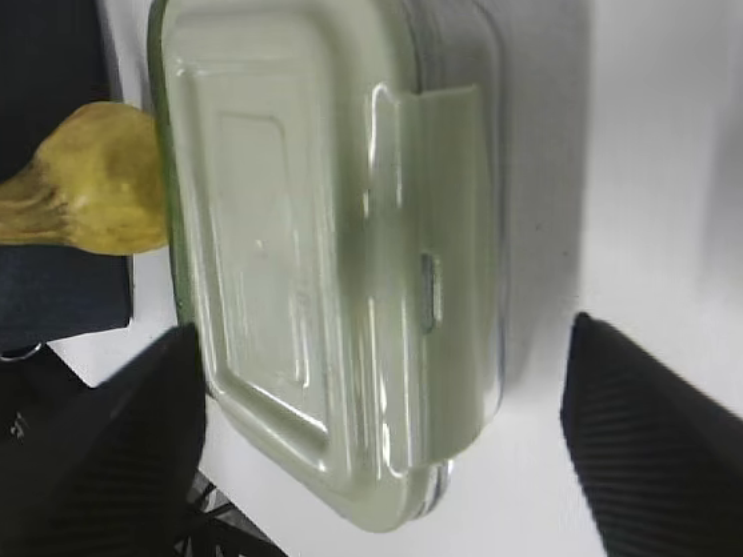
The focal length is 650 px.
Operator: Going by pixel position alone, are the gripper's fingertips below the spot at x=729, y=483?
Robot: No
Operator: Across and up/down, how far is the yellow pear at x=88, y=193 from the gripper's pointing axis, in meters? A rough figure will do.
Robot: Left: 0.12 meters and down: 0.03 meters
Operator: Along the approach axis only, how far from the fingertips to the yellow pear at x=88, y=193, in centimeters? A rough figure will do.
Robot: 17 centimeters
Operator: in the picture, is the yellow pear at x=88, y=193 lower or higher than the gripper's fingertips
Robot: Higher
